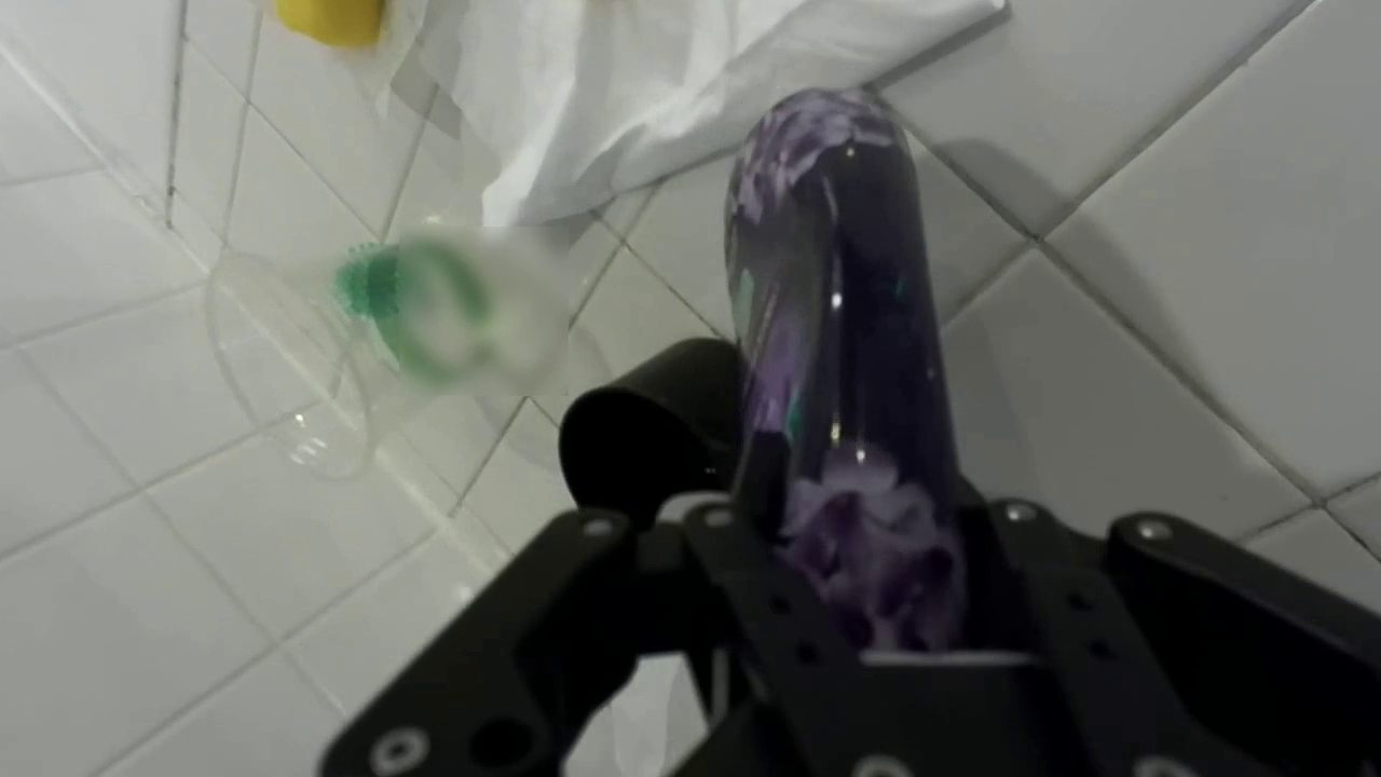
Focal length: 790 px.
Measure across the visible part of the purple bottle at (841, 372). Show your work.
Actual size ≈ 3.9 cm
Edge pixels: (746, 380), (941, 365)
Size in the image = sqrt((941 - 746)^2 + (380 - 365)^2) = 196 px
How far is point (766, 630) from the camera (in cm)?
9.2
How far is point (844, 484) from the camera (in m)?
0.133
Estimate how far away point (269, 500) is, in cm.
45.4
